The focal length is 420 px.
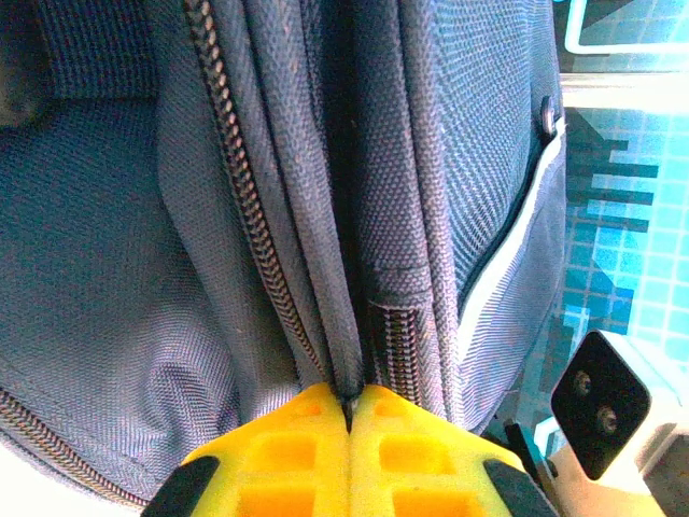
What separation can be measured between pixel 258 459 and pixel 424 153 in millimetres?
58

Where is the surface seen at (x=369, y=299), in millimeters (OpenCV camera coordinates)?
(5, 8, 85)

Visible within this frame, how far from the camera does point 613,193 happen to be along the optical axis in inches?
25.70

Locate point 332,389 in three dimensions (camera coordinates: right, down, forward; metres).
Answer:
(-0.003, 0.027, 0.087)

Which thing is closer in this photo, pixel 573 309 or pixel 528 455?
pixel 528 455

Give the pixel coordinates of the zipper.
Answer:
[243,205]

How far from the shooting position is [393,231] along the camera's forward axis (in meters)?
0.078

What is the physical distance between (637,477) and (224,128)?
0.557 feet

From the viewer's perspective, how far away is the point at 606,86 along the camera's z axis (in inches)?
25.76

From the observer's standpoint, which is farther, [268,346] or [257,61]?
[268,346]

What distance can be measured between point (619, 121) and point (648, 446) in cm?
68.8

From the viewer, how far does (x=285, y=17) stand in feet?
0.199

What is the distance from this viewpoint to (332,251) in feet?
0.247

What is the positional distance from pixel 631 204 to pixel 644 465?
62.9cm

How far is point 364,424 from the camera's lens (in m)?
0.072

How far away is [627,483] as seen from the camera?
0.470 feet

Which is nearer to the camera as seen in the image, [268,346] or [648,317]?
[268,346]

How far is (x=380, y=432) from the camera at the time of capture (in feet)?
0.229
